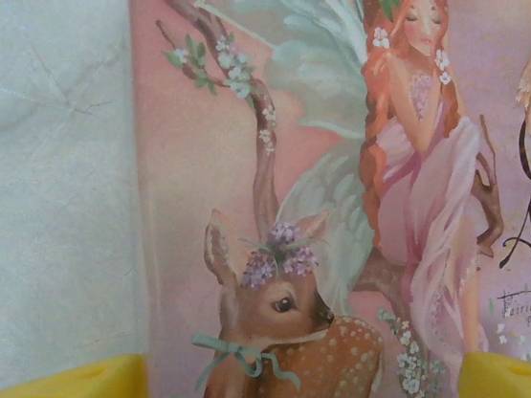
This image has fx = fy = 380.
Compute the up-down displacement of the lid at [316, 239] from the gripper's pointing axis in the gripper's own frame.
[A] 3 centimeters down [B] 3 centimeters up
[B]
In the direction the gripper is pointing, how far off is the lid at [316, 239]? A rough figure will do.
1 centimeter
